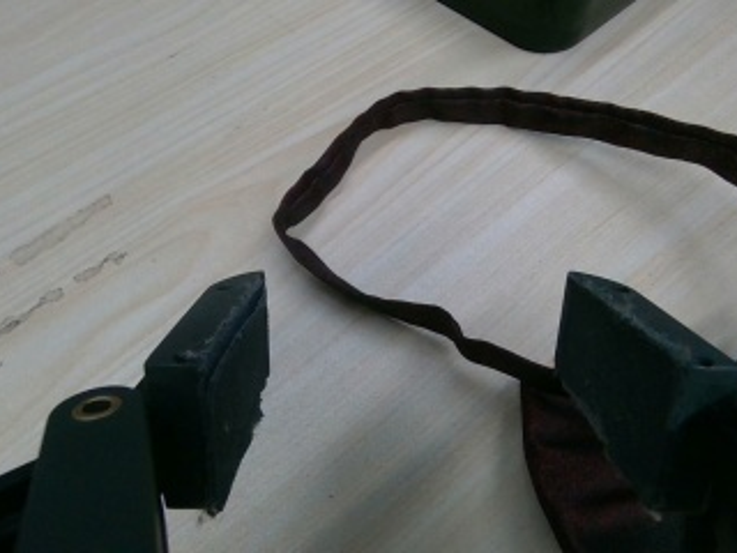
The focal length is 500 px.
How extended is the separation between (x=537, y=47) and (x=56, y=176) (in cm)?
19.5

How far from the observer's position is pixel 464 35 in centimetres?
21.1

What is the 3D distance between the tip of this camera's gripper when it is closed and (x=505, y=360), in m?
0.038

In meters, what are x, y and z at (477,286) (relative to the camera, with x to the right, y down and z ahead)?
(0.034, 0.003, 0.154)

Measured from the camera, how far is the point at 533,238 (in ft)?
0.528

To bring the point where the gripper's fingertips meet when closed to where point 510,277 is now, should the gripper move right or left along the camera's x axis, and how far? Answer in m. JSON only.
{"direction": "right", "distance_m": 0.034}

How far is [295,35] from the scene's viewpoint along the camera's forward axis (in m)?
0.219

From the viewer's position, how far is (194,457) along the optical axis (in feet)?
0.226

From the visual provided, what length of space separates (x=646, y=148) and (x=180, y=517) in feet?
0.603

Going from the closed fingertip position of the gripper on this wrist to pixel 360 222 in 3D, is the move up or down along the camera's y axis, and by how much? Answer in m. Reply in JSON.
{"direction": "up", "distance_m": 0.026}

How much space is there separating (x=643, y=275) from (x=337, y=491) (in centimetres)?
11.1

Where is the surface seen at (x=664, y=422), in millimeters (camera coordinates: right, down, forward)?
(42, 21, 70)

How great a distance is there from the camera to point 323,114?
0.638ft

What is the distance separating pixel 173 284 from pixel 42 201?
68 millimetres

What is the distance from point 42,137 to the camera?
200mm

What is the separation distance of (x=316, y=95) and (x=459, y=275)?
0.319 feet

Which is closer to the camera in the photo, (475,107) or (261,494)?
(261,494)

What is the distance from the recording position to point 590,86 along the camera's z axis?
0.192 meters

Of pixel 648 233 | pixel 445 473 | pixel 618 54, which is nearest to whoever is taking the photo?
pixel 445 473

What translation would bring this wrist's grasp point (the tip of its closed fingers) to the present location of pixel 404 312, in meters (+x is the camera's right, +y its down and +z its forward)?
(0.000, 0.003, 0.032)

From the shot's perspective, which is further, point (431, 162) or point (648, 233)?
point (431, 162)

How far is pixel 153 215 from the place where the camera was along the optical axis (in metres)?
0.176

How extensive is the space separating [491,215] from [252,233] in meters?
0.081

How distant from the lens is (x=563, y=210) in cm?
16.5

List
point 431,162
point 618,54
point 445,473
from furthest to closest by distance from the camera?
point 618,54, point 431,162, point 445,473

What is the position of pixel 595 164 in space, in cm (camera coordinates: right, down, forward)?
(7.9, -3.9, 17.4)

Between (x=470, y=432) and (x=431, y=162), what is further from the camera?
(x=431, y=162)
